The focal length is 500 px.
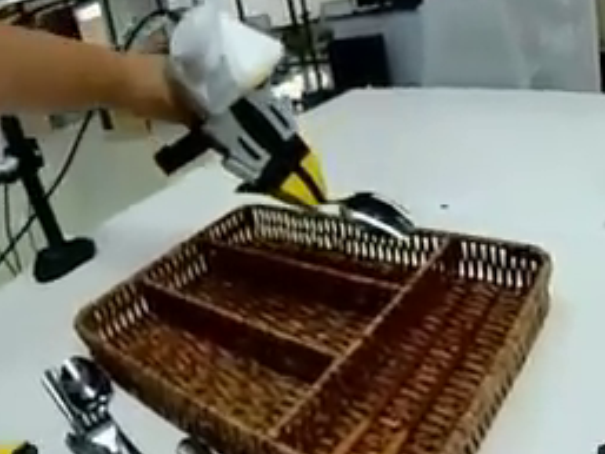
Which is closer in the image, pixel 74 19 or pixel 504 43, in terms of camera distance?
pixel 504 43

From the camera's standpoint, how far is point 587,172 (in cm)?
58.8

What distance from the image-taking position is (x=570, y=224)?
0.490 meters

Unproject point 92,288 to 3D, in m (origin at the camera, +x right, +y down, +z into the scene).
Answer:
(-0.264, 0.076, 0.586)

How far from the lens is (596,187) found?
1.805 ft

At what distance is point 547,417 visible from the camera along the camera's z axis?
28.5 cm

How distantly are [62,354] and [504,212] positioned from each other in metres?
0.512

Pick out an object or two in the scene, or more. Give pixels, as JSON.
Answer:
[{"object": "tray", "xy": [318, 344]}]

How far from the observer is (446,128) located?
2.838 feet

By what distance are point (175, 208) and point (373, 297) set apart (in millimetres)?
458

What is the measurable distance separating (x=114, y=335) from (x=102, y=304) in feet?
0.113

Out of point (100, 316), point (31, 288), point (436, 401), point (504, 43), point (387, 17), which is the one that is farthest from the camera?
point (387, 17)

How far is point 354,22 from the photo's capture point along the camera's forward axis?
462.5cm

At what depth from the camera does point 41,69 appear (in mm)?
335

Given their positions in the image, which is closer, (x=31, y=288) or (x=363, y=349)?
(x=363, y=349)

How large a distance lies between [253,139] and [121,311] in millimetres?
214

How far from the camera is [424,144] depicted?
80.2cm

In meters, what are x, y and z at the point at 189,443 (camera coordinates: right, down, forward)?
(-0.083, 0.157, 0.332)
